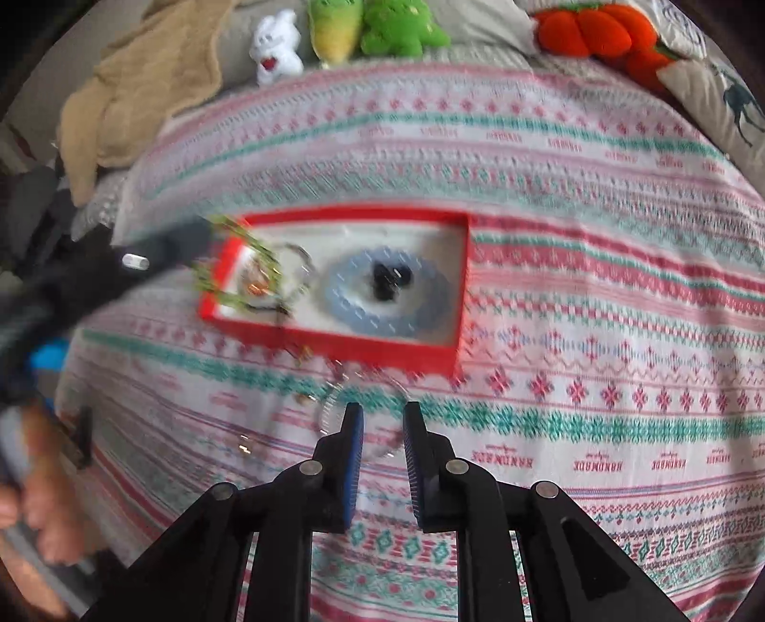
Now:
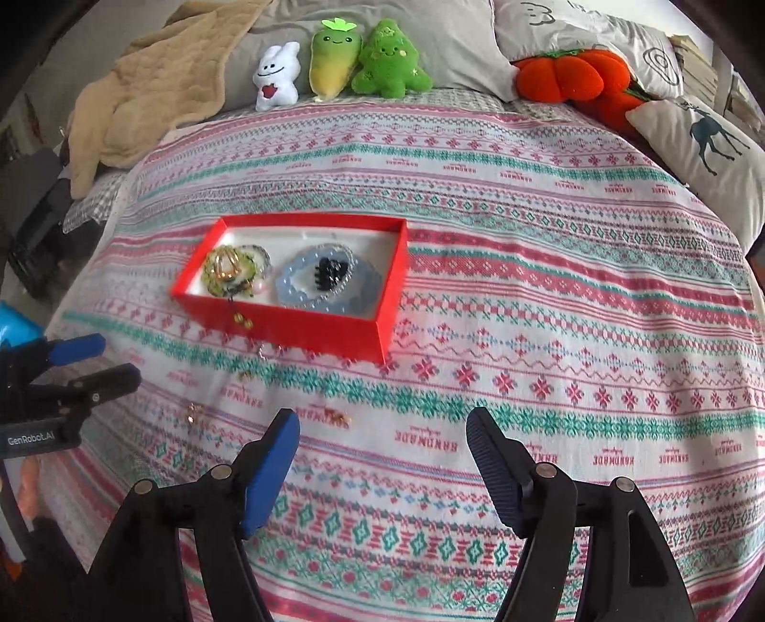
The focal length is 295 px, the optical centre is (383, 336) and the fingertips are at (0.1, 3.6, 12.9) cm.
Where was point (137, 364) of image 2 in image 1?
[173, 388]
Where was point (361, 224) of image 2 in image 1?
[414, 215]
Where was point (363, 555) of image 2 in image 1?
[443, 573]
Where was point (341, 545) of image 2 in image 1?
[420, 567]
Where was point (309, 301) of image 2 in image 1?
[369, 318]
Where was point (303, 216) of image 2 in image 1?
[341, 207]
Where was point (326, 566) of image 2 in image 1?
[407, 587]
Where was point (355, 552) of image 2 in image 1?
[435, 572]
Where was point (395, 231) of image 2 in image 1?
[459, 224]
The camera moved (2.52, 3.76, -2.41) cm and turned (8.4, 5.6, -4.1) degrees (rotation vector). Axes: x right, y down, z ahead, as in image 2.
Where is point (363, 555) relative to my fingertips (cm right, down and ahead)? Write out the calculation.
Same point in image 1: (443, 573)
Lens distortion: too large to triangulate
Estimated depth ≈ 14.1 cm
Right of the camera ≈ -1.2 cm
Down from the camera ≈ 13.0 cm
From the fingertips = (right, down, depth) - fingertips = (-1.2, 13.0, 14.1) - (0.1, 3.6, 12.9) = (-1.3, 9.4, 1.2) cm
Between the fingers? no
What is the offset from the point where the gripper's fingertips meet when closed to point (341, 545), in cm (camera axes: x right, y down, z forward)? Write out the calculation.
Same point in image 1: (420, 567)
Lens distortion: too large to triangulate
Estimated depth ≈ 14.5 cm
Right of the camera ≈ -2.6 cm
Down from the camera ≈ 12.6 cm
From the fingertips = (right, down, depth) - fingertips = (-2.6, 12.6, 14.5) - (0.1, 3.6, 12.9) = (-2.7, 9.0, 1.6) cm
Between the fingers? no
